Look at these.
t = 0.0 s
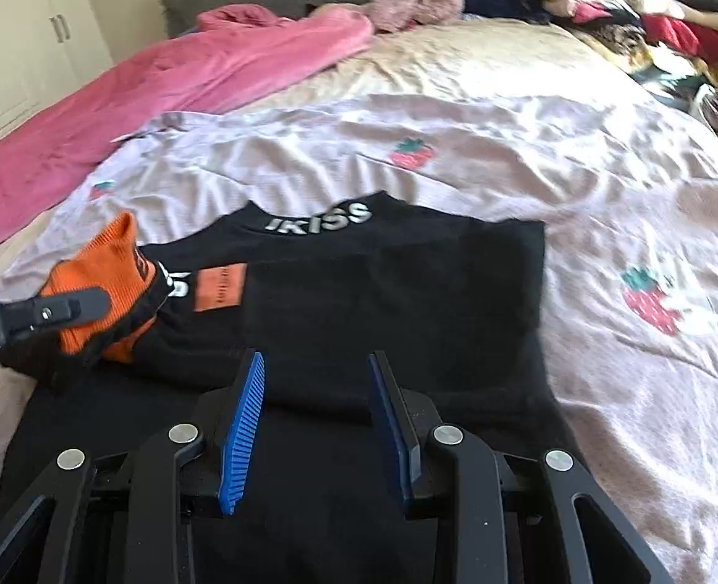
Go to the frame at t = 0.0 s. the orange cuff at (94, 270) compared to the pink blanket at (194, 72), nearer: the orange cuff
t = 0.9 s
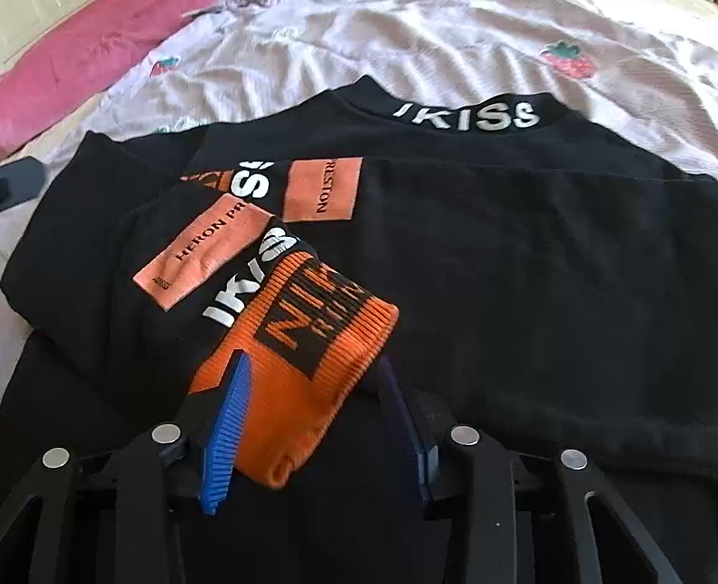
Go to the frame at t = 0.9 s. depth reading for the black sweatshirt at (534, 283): 153 mm
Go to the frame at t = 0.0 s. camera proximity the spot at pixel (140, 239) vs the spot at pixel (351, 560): the spot at pixel (351, 560)
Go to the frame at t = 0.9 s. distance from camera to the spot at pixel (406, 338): 148 mm
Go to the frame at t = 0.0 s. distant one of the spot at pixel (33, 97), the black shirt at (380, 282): the spot at pixel (33, 97)
